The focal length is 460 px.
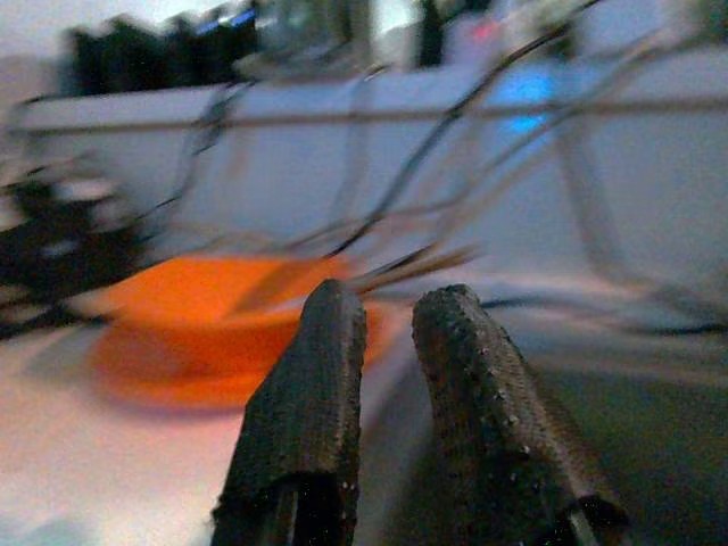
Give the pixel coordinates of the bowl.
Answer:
(192, 325)

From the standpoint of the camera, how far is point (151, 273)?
370 mm

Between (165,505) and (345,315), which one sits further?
(165,505)

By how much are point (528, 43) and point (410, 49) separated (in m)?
0.140

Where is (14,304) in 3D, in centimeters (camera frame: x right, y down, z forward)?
(-33.4, 3.4, 43.6)

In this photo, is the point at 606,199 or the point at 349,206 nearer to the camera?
the point at 606,199

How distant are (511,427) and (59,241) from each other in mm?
579

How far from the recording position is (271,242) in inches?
20.57

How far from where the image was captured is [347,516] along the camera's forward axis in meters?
0.061

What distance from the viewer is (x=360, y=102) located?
1.470 ft

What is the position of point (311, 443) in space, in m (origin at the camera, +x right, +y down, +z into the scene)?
(-0.007, 0.023, 0.059)

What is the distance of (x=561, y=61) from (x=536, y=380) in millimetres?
378

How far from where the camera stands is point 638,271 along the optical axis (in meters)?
0.393

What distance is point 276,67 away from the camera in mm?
446

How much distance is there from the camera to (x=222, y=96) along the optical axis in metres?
0.502

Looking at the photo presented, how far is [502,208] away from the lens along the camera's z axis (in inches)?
16.51

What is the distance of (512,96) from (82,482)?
15.66 inches
